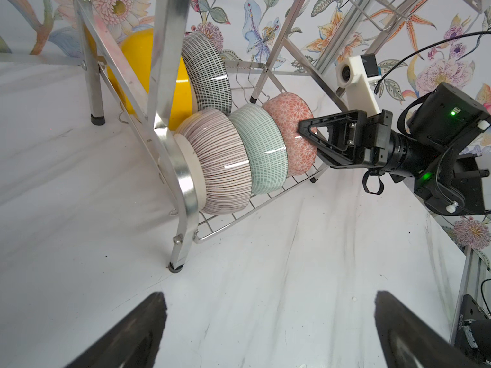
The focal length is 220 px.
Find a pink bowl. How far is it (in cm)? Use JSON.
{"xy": [285, 108], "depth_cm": 28.4}
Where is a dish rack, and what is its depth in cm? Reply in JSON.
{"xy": [105, 51], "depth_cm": 18.6}
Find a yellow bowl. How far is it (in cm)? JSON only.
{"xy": [136, 46], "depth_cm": 22.3}
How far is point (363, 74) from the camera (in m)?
0.290
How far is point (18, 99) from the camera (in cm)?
27.8
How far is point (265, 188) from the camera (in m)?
0.263
